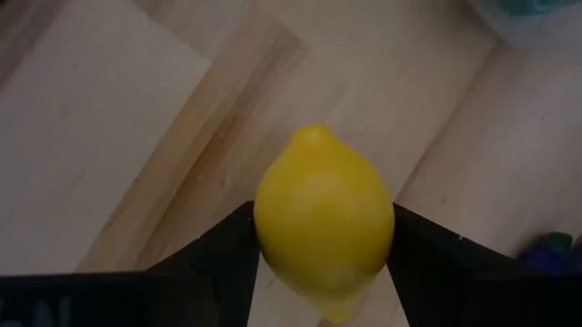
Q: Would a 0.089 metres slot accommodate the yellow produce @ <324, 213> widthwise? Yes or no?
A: yes
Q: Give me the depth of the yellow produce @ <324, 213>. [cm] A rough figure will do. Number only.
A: 8
